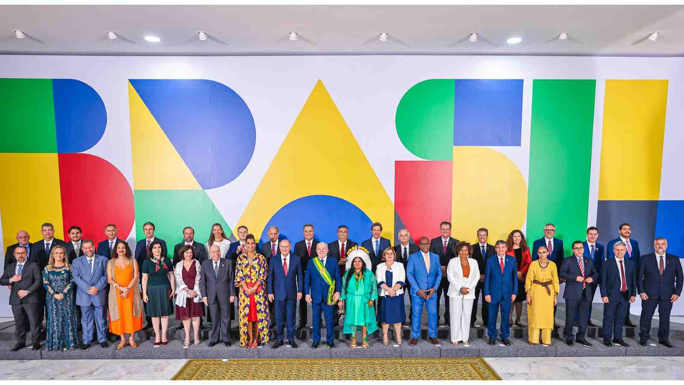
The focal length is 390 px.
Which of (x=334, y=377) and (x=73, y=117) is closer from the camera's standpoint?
(x=334, y=377)

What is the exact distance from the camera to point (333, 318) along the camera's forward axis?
507 cm

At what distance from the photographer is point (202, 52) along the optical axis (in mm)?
6062

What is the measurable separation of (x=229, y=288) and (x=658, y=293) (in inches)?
220

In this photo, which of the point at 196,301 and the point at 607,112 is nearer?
the point at 196,301

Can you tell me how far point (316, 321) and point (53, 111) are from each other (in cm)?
534

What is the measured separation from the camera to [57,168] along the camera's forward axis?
6.23 m

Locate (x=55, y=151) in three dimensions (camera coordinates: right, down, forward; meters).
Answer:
(-4.61, -0.66, 6.21)

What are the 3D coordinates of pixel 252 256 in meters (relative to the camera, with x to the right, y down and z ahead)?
(-1.13, 0.80, 4.88)

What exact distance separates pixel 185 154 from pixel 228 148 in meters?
0.70

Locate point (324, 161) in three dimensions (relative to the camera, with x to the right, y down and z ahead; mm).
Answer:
(-283, -507, 6309)

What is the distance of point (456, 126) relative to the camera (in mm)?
6250

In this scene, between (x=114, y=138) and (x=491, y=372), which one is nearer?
(x=491, y=372)

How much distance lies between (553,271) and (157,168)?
604 centimetres

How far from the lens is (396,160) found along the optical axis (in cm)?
630

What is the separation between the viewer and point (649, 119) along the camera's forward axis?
620 cm

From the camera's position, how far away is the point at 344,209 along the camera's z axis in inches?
251

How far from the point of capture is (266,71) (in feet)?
20.3

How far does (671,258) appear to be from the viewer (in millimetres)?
5027

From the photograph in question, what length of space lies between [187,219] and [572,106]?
21.4ft

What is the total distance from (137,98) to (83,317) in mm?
3341
